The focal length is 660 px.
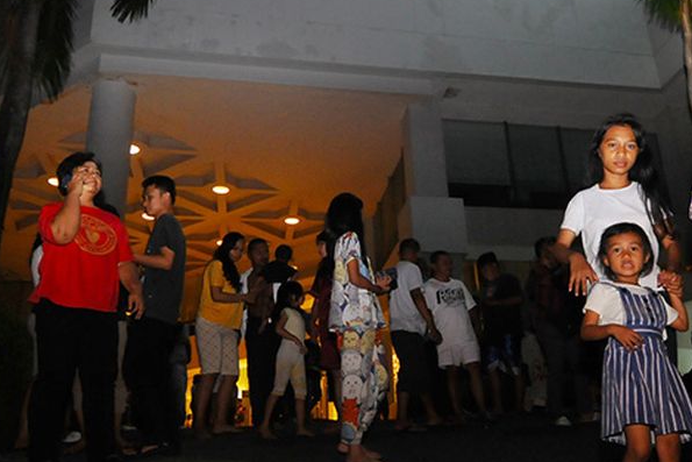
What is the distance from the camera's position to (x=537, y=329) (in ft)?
22.1

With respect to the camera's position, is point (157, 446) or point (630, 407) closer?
point (630, 407)

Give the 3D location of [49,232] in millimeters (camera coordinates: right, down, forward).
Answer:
(-1656, 10, 3822)

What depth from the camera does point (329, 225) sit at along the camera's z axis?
4586mm

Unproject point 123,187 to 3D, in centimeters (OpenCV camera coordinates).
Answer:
(-344, -66, 1056)

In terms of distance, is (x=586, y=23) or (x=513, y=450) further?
(x=586, y=23)

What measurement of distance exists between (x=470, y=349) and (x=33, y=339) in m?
4.07

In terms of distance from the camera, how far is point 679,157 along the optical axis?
504 inches

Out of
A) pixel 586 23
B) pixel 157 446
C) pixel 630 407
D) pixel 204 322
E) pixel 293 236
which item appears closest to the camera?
pixel 630 407

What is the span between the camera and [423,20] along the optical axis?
11.9m

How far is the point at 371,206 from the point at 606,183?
14082mm

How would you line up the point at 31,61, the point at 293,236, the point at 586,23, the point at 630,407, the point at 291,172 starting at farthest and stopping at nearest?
1. the point at 293,236
2. the point at 291,172
3. the point at 586,23
4. the point at 31,61
5. the point at 630,407

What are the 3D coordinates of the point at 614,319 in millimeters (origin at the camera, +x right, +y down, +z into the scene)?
(1175, 386, 2791)

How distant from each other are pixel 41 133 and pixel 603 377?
43.3 feet

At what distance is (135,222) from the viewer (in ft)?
57.4

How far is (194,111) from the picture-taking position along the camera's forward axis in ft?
40.9

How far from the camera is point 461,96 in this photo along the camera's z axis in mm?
12546

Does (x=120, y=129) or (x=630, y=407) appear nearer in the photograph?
(x=630, y=407)

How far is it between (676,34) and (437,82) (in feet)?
14.7

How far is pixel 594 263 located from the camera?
3066 mm

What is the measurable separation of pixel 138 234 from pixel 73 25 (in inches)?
300

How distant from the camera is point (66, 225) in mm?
3691

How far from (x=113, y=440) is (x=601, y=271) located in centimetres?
305
